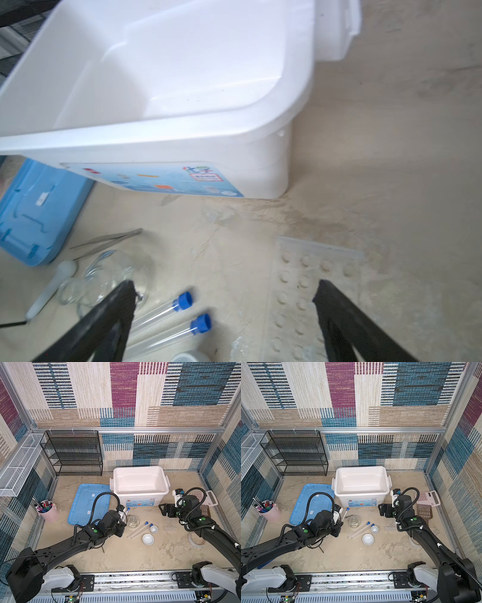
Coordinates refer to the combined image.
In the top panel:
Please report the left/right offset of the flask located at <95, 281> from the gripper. Just about 5.4 in to the left.
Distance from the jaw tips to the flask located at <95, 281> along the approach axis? Around 3.5 in forward.
